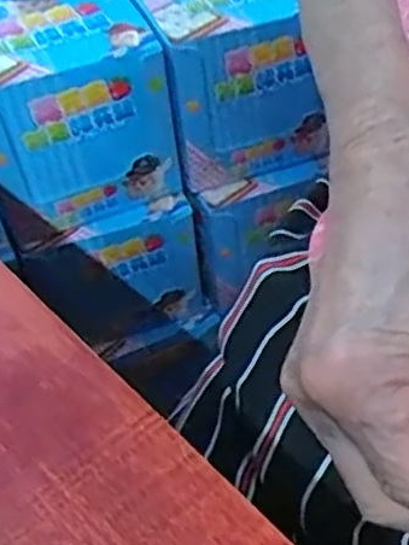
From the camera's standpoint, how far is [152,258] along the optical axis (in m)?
0.64

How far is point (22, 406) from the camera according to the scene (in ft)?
0.47

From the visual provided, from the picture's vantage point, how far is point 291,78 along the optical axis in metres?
0.59

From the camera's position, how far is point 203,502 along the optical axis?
126 millimetres

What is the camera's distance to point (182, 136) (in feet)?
1.96

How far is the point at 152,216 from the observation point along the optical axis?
0.62 m

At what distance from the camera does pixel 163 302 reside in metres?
0.68

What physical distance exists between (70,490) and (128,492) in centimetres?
1.0

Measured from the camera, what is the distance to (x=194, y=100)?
22.77 inches

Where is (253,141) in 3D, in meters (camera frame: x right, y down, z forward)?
(0.043, -0.107, 0.618)

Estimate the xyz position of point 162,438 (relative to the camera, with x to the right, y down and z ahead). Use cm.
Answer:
(-0.8, 3.2, 13.5)

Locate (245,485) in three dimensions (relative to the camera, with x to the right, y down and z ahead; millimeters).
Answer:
(17, 88, 290)

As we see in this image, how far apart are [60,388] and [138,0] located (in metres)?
0.49

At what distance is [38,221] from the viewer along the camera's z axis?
1.952 feet
